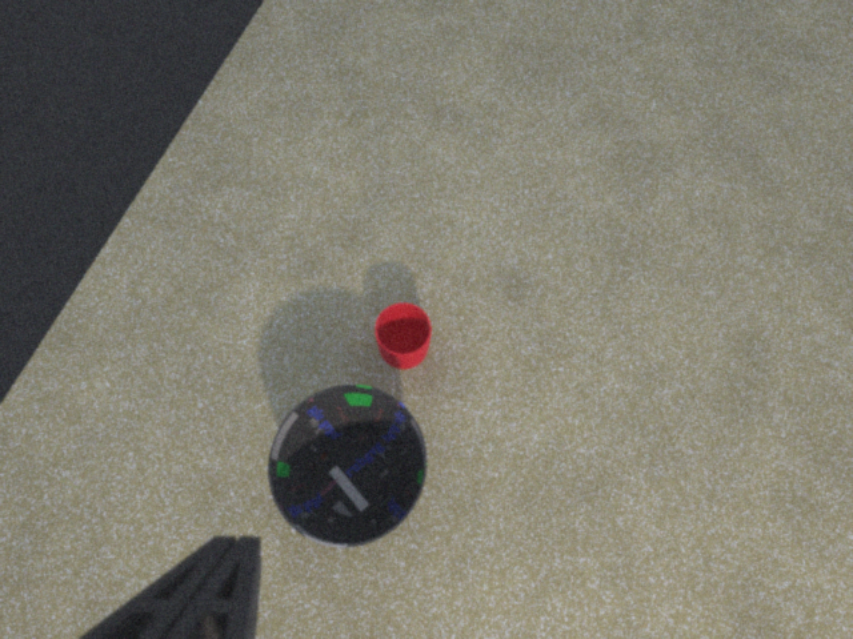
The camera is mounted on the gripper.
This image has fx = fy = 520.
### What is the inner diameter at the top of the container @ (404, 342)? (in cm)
3.9 centimeters

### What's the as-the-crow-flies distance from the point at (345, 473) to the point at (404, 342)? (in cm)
10.7 centimeters

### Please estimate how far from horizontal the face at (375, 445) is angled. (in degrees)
1 degree

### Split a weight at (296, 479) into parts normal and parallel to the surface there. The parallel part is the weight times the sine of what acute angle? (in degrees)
71 degrees

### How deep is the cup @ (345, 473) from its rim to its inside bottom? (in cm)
6.8 centimeters

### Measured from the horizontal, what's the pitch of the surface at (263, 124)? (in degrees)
0 degrees

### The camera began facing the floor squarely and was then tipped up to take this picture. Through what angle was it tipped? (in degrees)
22 degrees

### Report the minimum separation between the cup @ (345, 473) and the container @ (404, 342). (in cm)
3.7 centimeters

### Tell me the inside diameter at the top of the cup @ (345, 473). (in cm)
9.1 centimeters

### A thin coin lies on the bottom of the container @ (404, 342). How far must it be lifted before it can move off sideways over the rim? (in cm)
3.4 centimeters

